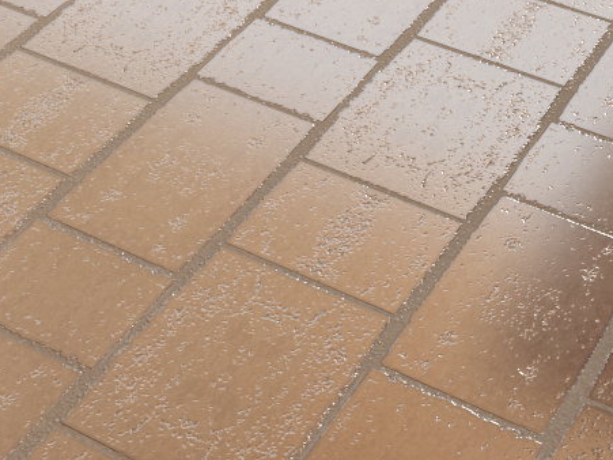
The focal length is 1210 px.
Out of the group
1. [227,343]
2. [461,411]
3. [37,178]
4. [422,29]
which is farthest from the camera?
[422,29]

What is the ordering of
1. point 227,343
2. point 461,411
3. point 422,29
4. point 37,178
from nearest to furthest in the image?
1. point 461,411
2. point 227,343
3. point 37,178
4. point 422,29

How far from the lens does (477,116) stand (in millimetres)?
2779

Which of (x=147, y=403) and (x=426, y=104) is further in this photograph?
(x=426, y=104)

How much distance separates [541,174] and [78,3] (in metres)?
1.30

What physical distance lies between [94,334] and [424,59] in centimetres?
108

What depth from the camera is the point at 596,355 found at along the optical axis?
2.27 meters

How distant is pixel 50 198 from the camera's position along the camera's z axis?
2.67 m

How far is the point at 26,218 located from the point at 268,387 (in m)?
0.70

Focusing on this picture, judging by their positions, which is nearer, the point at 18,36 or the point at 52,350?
the point at 52,350

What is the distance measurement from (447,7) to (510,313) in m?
1.04

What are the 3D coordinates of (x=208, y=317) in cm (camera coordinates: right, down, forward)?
(-19, 17, 240)

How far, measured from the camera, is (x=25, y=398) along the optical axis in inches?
90.3

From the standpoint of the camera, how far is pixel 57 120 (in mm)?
2850

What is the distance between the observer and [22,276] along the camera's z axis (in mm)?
2511

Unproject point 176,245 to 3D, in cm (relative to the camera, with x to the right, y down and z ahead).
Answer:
(-27, 3, 255)

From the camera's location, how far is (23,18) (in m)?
3.14

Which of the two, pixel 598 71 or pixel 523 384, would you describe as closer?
pixel 523 384

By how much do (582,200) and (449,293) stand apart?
1.30 feet

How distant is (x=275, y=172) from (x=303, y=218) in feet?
0.52

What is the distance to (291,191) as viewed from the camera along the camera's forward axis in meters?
2.64

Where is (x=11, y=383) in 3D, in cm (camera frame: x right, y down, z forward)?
(-55, 29, 232)

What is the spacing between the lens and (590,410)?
218 centimetres
